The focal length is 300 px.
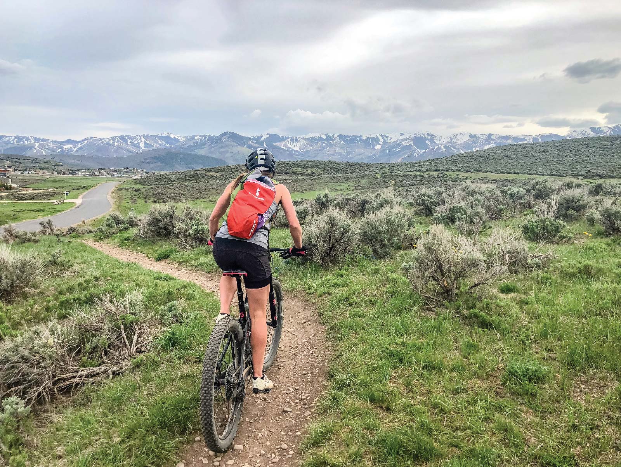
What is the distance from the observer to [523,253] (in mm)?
7105

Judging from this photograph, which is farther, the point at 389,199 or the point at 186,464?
the point at 389,199

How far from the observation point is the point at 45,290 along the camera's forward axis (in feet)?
22.6

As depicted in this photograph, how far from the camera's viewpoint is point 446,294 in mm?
5727

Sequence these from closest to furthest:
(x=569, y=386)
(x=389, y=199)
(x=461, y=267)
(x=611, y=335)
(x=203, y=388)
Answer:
(x=203, y=388) → (x=569, y=386) → (x=611, y=335) → (x=461, y=267) → (x=389, y=199)

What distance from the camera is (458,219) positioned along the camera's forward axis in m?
12.9

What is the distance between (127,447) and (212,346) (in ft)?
4.49

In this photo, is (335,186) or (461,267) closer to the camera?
(461,267)

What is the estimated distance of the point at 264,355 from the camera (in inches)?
143

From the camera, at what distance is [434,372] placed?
392cm

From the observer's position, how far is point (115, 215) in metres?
21.0

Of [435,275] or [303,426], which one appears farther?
[435,275]

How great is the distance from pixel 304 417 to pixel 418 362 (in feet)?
5.70

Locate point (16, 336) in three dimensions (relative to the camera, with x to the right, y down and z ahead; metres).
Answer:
(-4.66, 1.64, 4.72)

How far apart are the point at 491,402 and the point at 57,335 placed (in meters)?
5.67

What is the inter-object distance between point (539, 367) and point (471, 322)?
1.35 meters

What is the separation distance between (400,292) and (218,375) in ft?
14.3

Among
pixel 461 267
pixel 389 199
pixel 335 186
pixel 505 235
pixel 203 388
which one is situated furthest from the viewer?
pixel 335 186

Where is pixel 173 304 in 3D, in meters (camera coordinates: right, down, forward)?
(-2.67, 1.38, 5.82)

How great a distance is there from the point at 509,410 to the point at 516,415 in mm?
71

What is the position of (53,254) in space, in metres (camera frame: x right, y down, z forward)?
(-7.77, 0.64, 9.02)

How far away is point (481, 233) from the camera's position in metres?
11.4

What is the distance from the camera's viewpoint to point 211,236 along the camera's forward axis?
3.95 m
